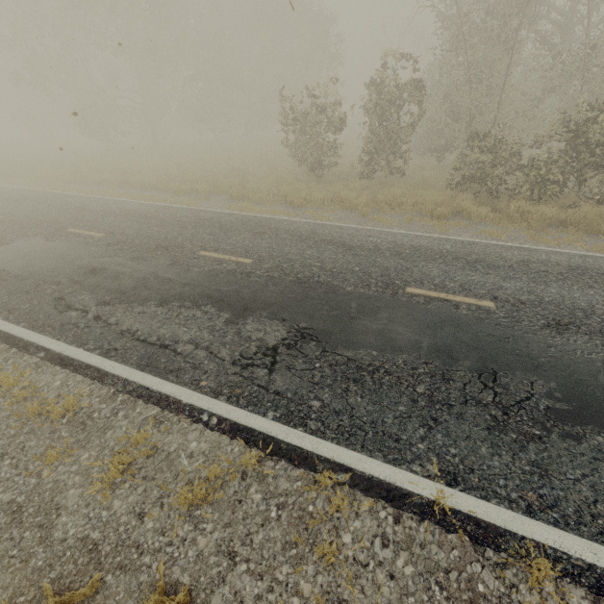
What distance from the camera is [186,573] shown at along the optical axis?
2626 millimetres

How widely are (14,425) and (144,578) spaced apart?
2.68 meters

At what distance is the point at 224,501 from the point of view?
3095mm

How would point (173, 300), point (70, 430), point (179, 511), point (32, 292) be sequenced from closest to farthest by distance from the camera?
point (179, 511), point (70, 430), point (173, 300), point (32, 292)

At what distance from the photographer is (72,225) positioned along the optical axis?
9.69m

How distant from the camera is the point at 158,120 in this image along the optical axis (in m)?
32.2

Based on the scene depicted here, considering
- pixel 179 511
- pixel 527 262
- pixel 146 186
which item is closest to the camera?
pixel 179 511

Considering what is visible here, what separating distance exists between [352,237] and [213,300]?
4485 mm

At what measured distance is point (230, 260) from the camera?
727 centimetres

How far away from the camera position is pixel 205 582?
2.58m

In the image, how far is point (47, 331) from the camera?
526 centimetres

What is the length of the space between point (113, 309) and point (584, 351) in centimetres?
770

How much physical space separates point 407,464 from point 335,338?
6.75ft

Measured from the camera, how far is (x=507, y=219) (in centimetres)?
1000

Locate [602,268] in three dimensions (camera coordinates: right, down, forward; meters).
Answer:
(6.52, -0.72, 6.70)

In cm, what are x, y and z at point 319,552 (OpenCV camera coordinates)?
(16, 221, 271)

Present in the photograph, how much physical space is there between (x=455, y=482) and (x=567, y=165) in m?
11.9

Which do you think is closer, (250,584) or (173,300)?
(250,584)

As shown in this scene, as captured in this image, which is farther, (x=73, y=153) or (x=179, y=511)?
(x=73, y=153)

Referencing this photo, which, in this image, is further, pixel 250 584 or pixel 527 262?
pixel 527 262
